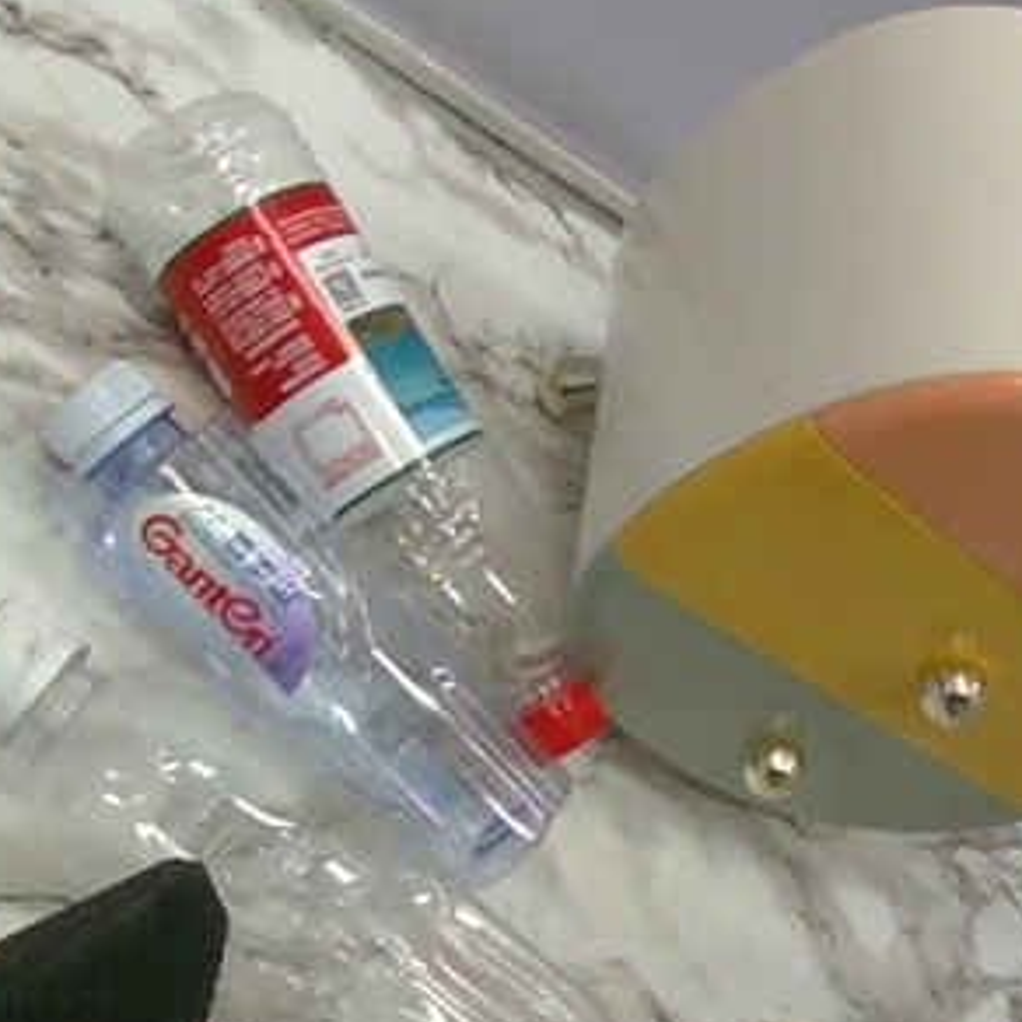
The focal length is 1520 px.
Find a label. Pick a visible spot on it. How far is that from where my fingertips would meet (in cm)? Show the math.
Where the fingertips would meet: at (646, 891), depth ≈ 14.9 cm
Label: at (288, 313), depth ≈ 45.0 cm
Ahead = object depth − fingertip depth = 45.0 − 14.9 = 30.1 cm
Right of the fingertips ≈ -12.1 cm
Down from the fingertips ≈ -13.4 cm
Straight-line distance = √(ahead² + right² + down²) = √(30.1² + (-12.1)² + (-13.4)²) = 35.1 cm
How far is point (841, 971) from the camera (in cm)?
61.4
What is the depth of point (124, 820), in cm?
41.5
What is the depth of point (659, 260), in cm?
51.9
